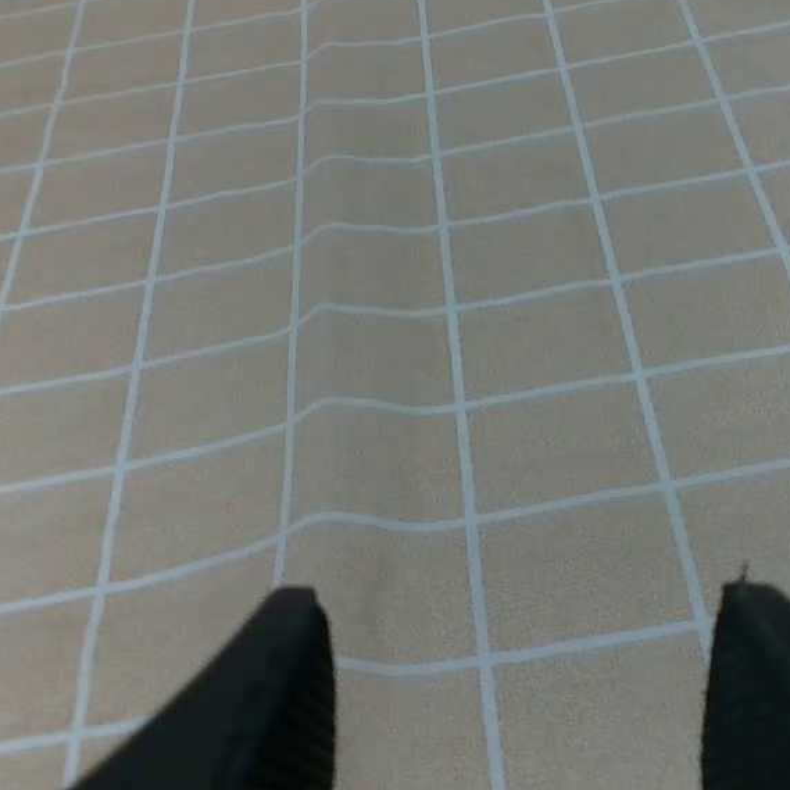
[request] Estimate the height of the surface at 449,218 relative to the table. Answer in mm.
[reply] 0
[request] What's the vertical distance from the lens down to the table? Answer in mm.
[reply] 235
